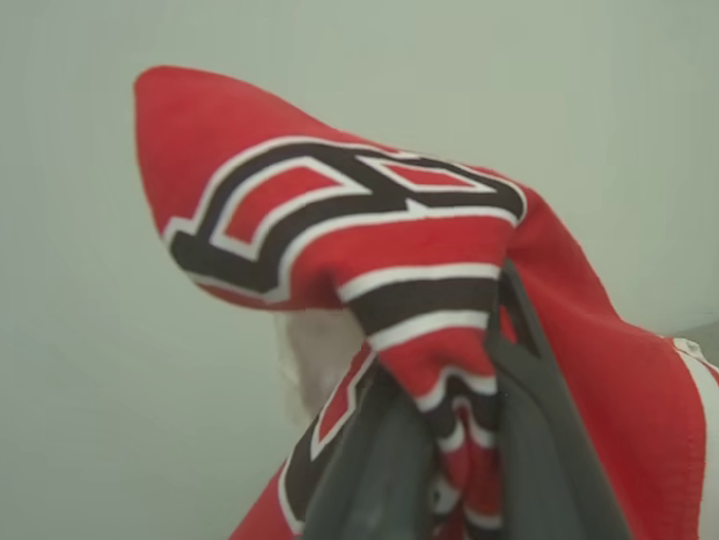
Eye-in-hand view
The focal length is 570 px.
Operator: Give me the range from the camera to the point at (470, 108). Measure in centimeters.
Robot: About 55.8 cm
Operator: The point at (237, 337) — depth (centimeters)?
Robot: About 61.7 cm
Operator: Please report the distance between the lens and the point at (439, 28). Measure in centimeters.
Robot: About 53.7 cm
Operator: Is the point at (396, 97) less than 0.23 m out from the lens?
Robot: No
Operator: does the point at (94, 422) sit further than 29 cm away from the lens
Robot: Yes
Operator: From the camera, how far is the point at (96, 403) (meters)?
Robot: About 0.628 m
